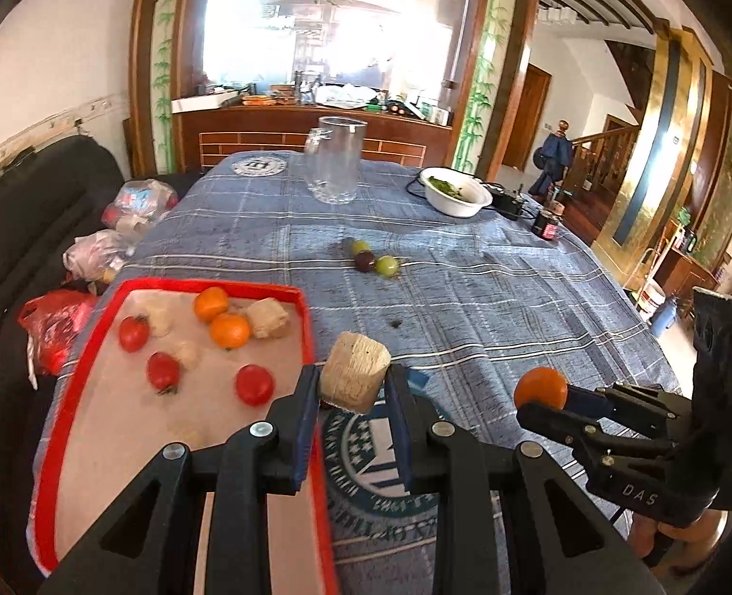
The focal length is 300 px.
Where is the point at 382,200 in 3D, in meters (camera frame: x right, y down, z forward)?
(0.032, -0.187, 0.548)

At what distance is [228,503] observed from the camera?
4.9 centimetres

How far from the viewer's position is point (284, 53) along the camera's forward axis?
96.5 centimetres

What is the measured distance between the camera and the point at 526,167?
14.303 ft

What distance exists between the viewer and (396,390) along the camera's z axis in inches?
3.93

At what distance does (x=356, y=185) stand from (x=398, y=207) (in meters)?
0.089

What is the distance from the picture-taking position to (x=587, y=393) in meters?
0.147

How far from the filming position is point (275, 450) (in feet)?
0.239

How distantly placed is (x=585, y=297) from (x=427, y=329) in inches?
14.15

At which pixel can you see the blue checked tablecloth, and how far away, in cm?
(486, 298), 36.9 cm

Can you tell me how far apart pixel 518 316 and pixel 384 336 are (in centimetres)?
19.4

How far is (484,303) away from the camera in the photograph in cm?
36.5

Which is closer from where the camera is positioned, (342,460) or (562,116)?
(342,460)

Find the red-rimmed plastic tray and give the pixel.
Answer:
(286, 351)

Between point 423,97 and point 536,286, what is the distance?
1.219m

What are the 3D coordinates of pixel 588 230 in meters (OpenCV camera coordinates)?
(2.272, -0.668, 2.334)

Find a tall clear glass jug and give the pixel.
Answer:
(336, 160)

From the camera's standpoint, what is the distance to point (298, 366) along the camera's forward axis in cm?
24.6

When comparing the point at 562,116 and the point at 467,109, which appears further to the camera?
the point at 562,116

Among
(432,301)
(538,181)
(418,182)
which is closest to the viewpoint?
(432,301)
